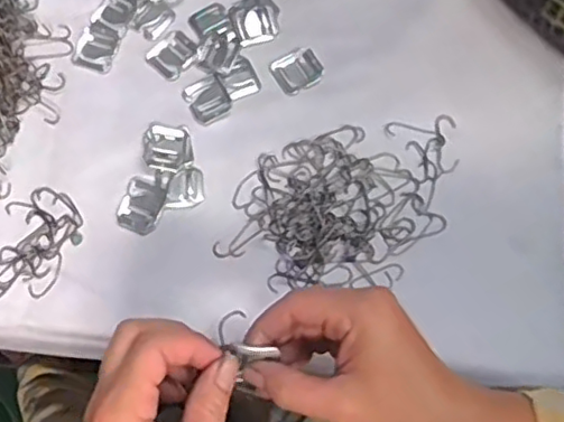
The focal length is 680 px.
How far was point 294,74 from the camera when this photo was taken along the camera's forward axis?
1.727 feet

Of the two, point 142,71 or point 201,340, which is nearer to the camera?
point 201,340

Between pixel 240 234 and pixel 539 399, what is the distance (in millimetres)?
221

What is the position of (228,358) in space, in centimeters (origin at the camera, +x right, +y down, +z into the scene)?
(-2.7, 7.4, 33.5)

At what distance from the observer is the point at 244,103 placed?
1.688 ft

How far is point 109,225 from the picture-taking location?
47.3cm

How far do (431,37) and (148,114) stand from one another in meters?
0.233

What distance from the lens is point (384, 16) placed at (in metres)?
0.551

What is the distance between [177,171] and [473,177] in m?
0.220

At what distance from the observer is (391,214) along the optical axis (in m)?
0.500

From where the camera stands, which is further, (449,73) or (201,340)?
(449,73)

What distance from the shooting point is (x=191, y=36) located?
1.725 feet

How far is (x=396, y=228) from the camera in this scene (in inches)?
19.57

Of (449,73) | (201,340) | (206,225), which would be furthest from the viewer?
(449,73)

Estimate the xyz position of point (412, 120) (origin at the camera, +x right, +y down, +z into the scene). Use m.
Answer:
(0.098, -0.069, 0.525)

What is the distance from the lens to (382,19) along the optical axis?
55.0cm

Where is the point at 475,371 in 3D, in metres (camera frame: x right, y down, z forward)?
(0.134, 0.112, 0.476)

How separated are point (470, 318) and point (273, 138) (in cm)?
19.2

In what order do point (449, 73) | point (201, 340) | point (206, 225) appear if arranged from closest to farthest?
point (201, 340) → point (206, 225) → point (449, 73)

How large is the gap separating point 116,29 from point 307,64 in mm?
151

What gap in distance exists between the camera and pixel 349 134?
0.516 metres

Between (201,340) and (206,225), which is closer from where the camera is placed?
(201,340)

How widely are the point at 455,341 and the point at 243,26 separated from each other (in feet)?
0.937
